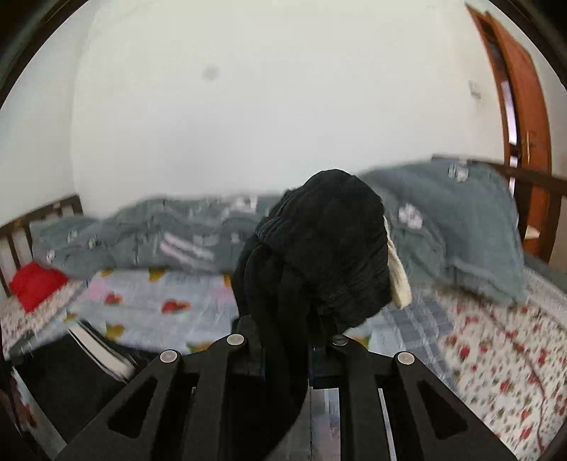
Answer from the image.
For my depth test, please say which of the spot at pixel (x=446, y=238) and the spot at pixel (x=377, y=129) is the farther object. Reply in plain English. Of the spot at pixel (x=446, y=238) and the spot at pixel (x=377, y=129), the one farther from the camera is the spot at pixel (x=377, y=129).
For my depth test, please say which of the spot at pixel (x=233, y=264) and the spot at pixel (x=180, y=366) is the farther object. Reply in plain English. Of the spot at pixel (x=233, y=264) and the spot at pixel (x=180, y=366), the one farther from the camera is the spot at pixel (x=233, y=264).
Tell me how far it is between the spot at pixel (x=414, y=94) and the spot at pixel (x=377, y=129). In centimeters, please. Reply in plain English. Measured in 3D, the distance from the spot at pixel (x=414, y=94) to the spot at pixel (x=377, y=129) is 25.9 cm.
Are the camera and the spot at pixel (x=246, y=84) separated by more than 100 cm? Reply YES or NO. NO.
